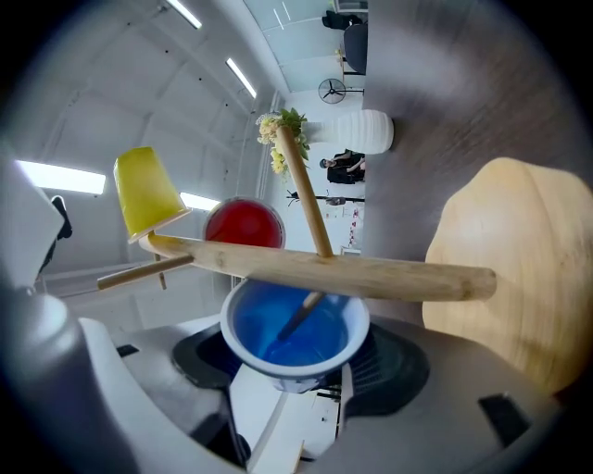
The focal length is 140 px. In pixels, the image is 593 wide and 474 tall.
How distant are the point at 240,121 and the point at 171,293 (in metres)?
4.24

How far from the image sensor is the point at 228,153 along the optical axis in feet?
9.33

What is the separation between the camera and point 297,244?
356.7 centimetres

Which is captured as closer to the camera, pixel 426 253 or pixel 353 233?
pixel 426 253

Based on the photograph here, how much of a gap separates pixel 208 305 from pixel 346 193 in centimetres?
406.6

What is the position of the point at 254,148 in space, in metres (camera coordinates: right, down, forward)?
(-1.211, -2.756, 3.527)

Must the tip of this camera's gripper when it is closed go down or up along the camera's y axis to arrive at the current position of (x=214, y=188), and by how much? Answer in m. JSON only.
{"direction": "up", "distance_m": 1.266}

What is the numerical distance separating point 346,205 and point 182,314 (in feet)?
13.43

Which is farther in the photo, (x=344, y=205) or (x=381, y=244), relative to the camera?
(x=344, y=205)

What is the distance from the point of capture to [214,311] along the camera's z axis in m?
2.82

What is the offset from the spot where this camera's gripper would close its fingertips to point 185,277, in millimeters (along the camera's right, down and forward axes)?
(-2044, 581, 2070)

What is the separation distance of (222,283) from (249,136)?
13.046ft

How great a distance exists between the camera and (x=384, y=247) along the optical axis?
417 mm

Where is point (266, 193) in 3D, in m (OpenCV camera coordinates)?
(-0.825, -1.399, 3.722)

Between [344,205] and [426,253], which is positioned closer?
[426,253]

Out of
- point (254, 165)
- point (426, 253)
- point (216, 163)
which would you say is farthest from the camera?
point (254, 165)

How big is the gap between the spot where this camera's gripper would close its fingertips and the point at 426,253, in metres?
0.22

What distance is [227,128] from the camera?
2.58m

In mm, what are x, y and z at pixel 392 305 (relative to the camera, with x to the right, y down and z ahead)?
(221, 144, 268)

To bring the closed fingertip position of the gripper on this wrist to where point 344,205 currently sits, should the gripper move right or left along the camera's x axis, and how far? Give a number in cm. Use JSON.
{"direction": "right", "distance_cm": 110.1}

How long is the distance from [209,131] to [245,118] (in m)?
1.29

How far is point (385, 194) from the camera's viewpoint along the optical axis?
0.44 meters

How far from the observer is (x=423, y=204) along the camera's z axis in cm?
19.0

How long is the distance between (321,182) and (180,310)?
4.13 meters

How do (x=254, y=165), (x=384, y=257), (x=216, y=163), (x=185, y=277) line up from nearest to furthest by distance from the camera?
(x=384, y=257) → (x=185, y=277) → (x=216, y=163) → (x=254, y=165)

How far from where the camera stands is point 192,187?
2.25 metres

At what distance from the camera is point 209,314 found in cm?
269.4
